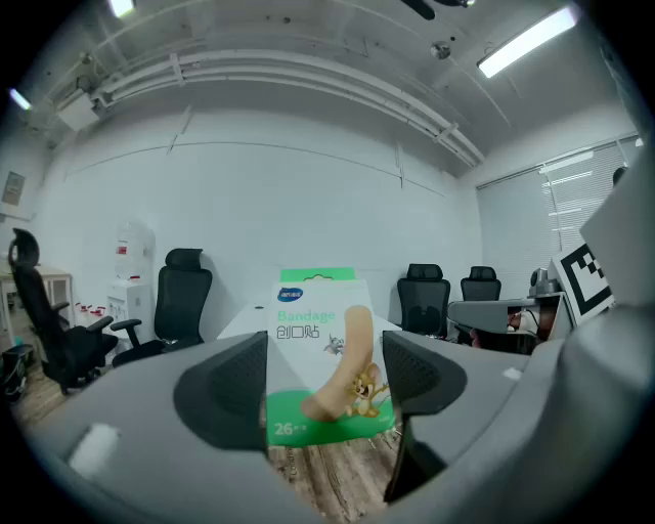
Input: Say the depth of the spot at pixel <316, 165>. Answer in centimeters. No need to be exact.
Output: 132 cm.
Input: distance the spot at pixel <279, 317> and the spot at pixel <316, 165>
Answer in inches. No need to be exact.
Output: 61 in.
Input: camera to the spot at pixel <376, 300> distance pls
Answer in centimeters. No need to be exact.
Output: 144 cm.
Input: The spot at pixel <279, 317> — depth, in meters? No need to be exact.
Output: 0.09 m.
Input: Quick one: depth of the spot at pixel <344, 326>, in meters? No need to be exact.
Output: 0.09 m.
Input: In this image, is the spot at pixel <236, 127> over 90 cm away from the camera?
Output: Yes.
